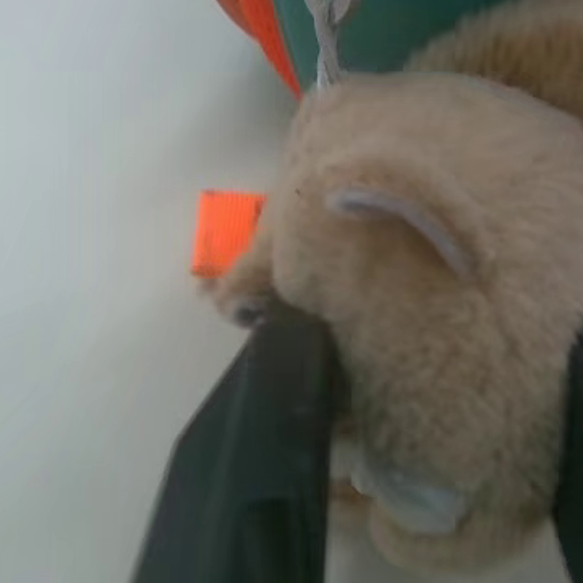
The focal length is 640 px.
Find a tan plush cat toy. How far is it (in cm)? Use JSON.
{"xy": [436, 208], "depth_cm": 7.2}
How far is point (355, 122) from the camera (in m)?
0.083
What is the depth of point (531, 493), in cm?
7.3
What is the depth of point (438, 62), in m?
0.094
